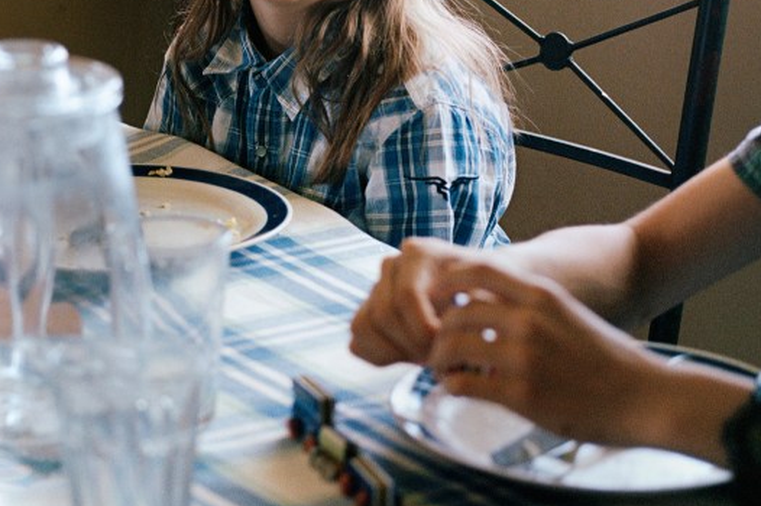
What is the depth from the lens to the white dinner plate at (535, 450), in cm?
132.6
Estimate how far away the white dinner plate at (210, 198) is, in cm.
185.5
